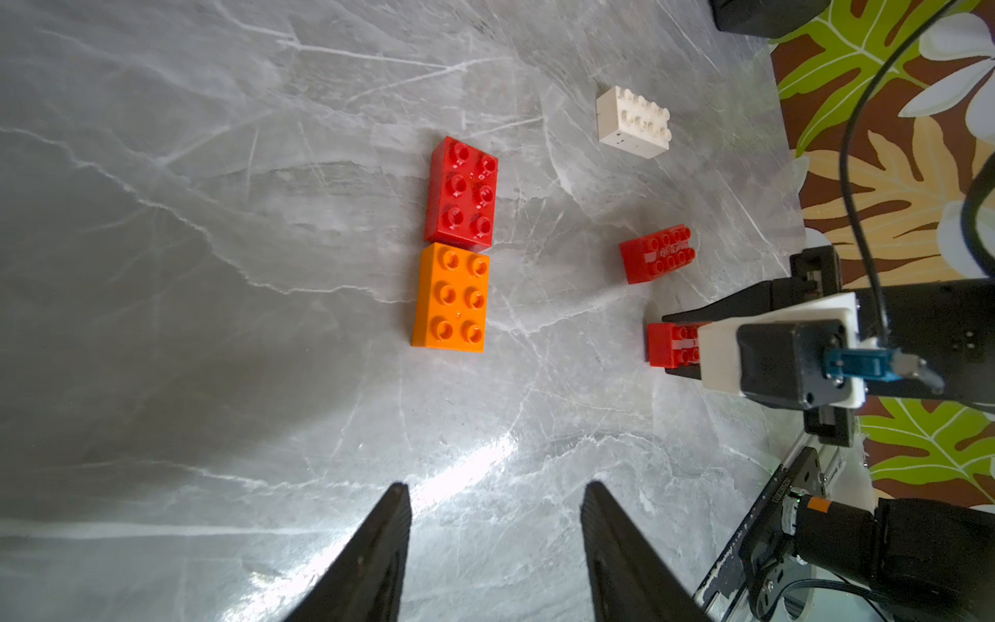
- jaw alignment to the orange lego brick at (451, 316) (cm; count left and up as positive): [2.1, 0.8]
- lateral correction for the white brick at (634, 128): right
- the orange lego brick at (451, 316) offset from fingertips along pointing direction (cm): 8.8
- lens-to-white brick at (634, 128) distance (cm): 26.4
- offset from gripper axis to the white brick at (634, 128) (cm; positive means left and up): [-10.5, 8.2]
